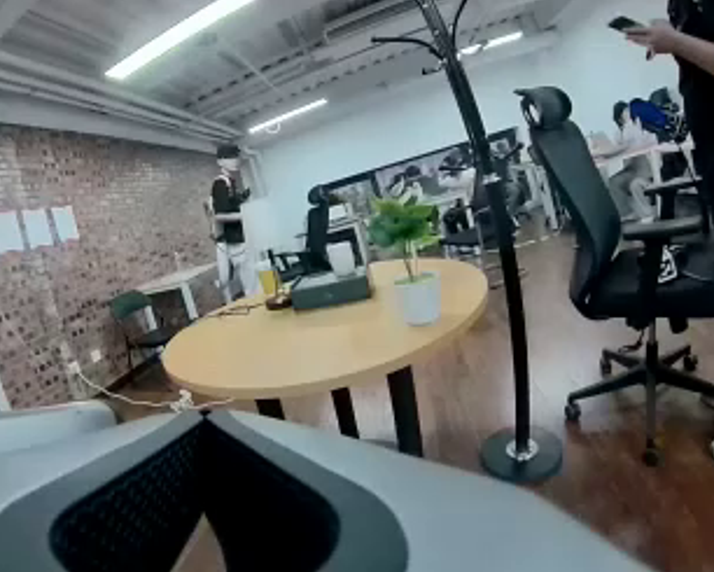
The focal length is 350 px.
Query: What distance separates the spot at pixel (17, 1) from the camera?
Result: About 0.90 metres
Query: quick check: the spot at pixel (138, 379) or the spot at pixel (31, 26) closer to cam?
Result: The spot at pixel (31, 26)
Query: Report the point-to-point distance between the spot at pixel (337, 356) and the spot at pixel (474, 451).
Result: About 0.93 metres
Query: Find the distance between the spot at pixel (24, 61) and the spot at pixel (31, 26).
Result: About 0.44 metres
